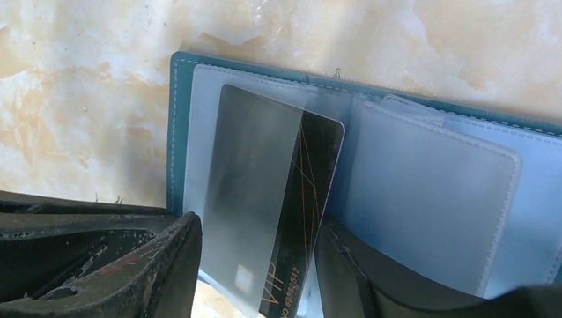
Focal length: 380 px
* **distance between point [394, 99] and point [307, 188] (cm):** 4.1
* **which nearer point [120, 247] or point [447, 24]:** point [447, 24]
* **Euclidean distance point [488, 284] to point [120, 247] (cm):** 12.8
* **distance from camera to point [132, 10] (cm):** 16.5
